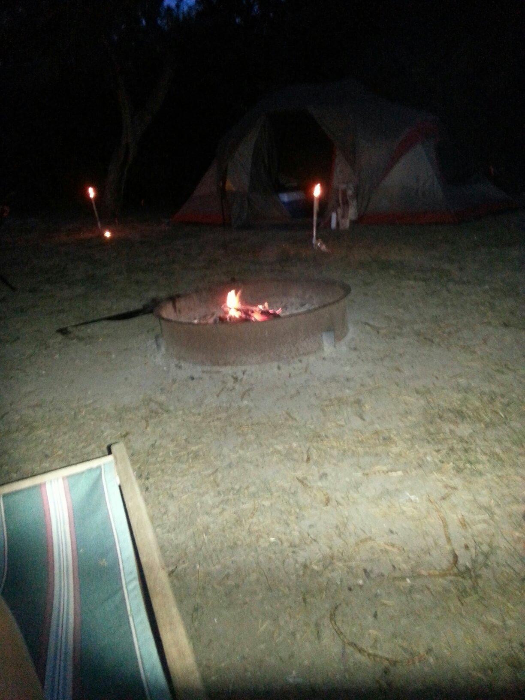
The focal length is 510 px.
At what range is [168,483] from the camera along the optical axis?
2861mm

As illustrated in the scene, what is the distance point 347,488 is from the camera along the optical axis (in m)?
2.71

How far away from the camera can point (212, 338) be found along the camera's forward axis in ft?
13.0

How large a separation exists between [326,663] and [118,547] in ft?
3.22

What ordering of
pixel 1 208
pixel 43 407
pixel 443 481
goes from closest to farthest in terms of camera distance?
pixel 443 481
pixel 43 407
pixel 1 208

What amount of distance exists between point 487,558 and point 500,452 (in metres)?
0.85

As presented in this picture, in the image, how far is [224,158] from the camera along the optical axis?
10094 millimetres

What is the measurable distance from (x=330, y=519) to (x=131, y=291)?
185 inches

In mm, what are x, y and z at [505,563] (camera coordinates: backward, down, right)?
(-2199, 921, 1050)

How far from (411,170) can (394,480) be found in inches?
311

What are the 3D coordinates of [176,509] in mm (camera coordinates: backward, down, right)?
(-2662, 832, -451)

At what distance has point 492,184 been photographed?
33.9ft

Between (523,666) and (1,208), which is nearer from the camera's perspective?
(523,666)

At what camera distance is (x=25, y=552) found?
2.19m

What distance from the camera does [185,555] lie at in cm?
237

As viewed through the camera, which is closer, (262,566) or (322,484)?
(262,566)

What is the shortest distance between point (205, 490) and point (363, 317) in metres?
2.85

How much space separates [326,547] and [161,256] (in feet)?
21.8

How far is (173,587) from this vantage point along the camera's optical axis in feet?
7.25

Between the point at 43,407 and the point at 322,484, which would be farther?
the point at 43,407

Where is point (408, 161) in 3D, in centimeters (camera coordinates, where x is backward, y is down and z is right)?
(-926, -343, 265)

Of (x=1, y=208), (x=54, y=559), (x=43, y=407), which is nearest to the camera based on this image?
(x=54, y=559)

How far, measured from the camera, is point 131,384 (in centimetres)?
405
